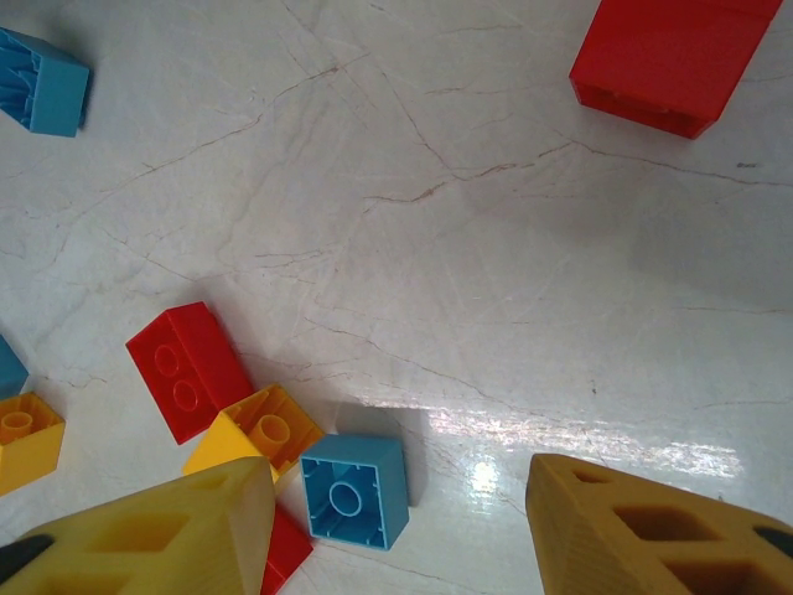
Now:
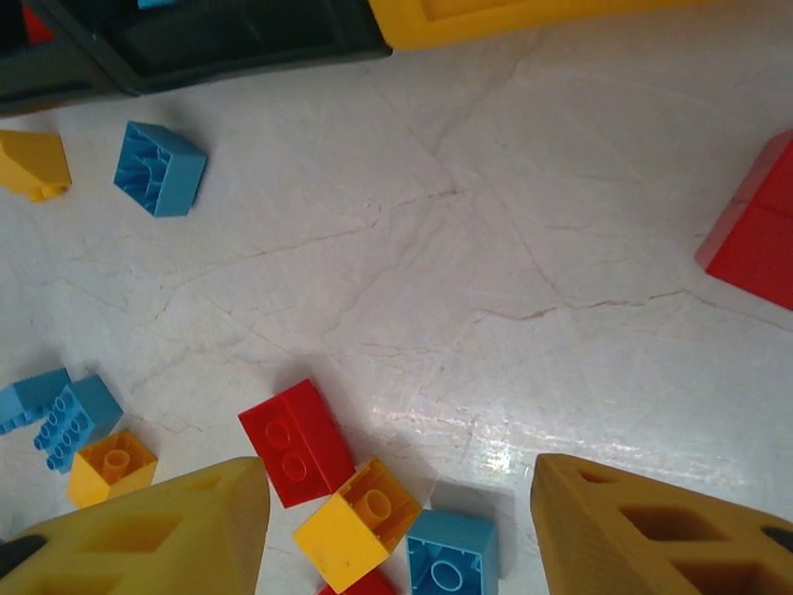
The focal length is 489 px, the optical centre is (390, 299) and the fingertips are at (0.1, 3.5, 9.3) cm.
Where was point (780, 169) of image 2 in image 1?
out of view
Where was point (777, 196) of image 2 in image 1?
out of view
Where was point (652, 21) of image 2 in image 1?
out of view
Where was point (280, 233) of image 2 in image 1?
[169, 145]
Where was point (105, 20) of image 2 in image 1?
out of view
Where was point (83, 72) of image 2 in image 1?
out of view
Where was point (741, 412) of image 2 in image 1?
[641, 274]
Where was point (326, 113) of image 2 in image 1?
[205, 4]
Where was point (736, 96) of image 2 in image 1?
out of view
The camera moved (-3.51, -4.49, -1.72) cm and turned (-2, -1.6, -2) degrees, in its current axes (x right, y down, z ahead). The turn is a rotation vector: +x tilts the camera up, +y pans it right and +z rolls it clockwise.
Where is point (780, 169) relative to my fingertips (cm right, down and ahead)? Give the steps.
Same point in image 1: out of view, so can't triangulate
Depth ≈ 11.2 cm
Right of the camera ≈ 9.1 cm
Down from the camera ≈ -3.0 cm
From the fingertips = (right, down, depth) - fingertips = (9.1, -3.0, 11.2) - (0.1, 3.5, 9.3) = (9.0, -6.5, 1.9) cm
Would the fingertips close on that exact spot? no
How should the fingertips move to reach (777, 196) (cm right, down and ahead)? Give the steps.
Same point in image 1: out of view, so can't triangulate
Depth ≈ 11.3 cm
Right of the camera ≈ 9.1 cm
Down from the camera ≈ -2.4 cm
From the fingertips = (right, down, depth) - fingertips = (9.1, -2.4, 11.3) - (0.1, 3.5, 9.3) = (9.0, -5.9, 2.0) cm
Would the fingertips close on that exact spot? no
